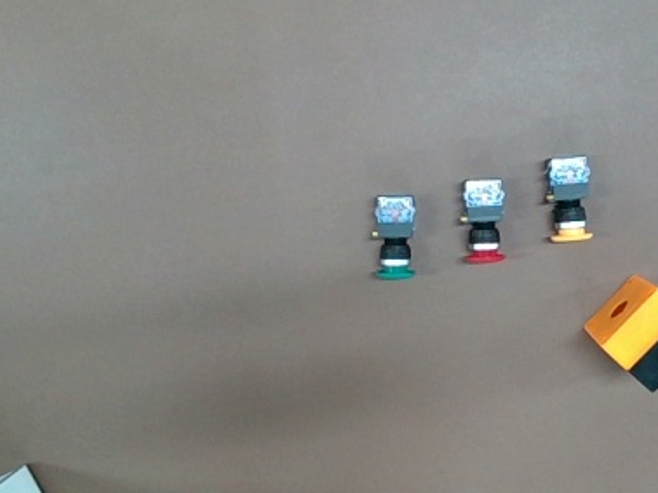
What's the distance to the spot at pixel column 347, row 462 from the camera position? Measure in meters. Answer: 0.690 m
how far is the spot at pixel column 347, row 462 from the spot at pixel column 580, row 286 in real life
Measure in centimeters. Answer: 29.7 cm
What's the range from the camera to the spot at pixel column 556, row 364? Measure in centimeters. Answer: 64.6 cm
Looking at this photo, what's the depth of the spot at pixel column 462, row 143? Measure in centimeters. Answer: 63.4 cm
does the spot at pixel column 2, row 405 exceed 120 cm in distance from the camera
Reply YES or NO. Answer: NO
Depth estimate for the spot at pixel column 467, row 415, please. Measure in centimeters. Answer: 66.6 cm
